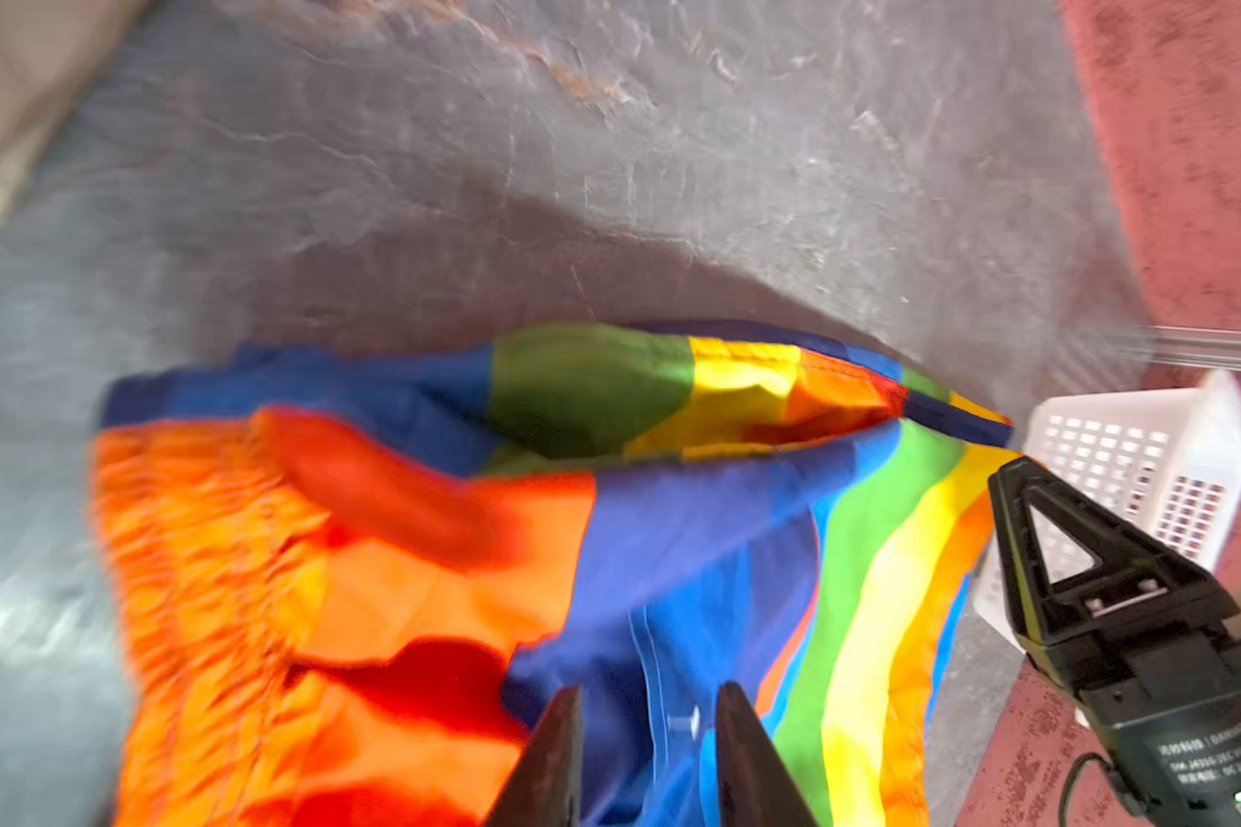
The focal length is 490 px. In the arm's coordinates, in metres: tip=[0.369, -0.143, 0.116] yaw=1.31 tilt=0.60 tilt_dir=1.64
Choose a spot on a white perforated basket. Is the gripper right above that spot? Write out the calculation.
White perforated basket: pixel (1159, 452)
Going straight down, the gripper lands at: (542, 583)
Error right in the image ≈ 0.447 m
Error up in the image ≈ -0.035 m (measured in the arm's xy plane; from this camera angle, the point appears above the landing spot)
Image right, in the arm's axes = (cos(yaw), sin(yaw)) = (cos(1.31), sin(1.31)) = (0.258, 0.966)
Image up, in the arm's axes = (-sin(yaw), cos(yaw)) = (-0.966, 0.258)
Move = error right × image right + error up × image up = 0.447 × (0.258, 0.966) + (-0.035) × (-0.966, 0.258) = (0.149, 0.423) m
Target = tip + move = (0.369, -0.143) + (0.149, 0.423) = (0.518, 0.280) m
Length of the move = √(0.149² + 0.423²) = 0.448 m
Lined up (within 0.02 m)? 0.448 ≥ 0.02, so no
